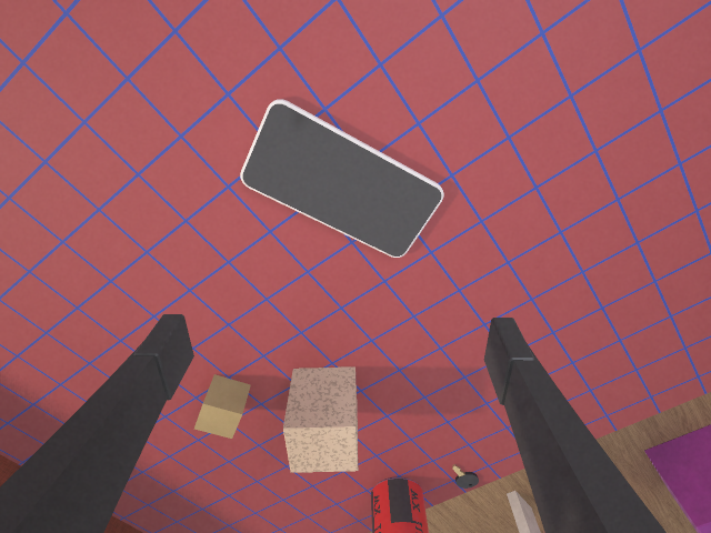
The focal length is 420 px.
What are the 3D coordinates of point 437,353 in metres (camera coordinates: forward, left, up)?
(0.426, -0.082, -0.088)

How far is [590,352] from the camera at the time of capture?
42.7 cm

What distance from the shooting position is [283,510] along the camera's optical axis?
561 millimetres

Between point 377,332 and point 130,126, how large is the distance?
27.1 centimetres

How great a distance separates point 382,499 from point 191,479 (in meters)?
0.24

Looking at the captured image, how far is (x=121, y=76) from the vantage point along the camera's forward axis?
0.972 feet

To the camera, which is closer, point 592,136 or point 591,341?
point 592,136

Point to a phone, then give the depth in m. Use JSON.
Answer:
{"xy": [339, 180], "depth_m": 0.327}

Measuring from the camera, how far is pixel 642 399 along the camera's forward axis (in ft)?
1.51

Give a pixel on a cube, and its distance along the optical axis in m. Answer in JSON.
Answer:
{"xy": [222, 406], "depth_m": 0.410}

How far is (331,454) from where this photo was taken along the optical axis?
387 millimetres

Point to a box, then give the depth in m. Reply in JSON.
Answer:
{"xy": [322, 420], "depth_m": 0.376}

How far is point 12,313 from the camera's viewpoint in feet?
1.30

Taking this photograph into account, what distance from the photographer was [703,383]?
45.0cm

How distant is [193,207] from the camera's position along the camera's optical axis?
34.6cm

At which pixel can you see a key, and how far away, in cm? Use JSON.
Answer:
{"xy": [464, 478], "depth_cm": 52.3}

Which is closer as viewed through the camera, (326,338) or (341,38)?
(341,38)

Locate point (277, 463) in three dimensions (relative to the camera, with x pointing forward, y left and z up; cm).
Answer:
(51.2, 9.5, -23.9)

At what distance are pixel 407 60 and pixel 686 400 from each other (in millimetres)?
468

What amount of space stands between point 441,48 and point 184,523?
645mm

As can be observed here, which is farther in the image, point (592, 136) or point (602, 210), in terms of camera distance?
point (602, 210)
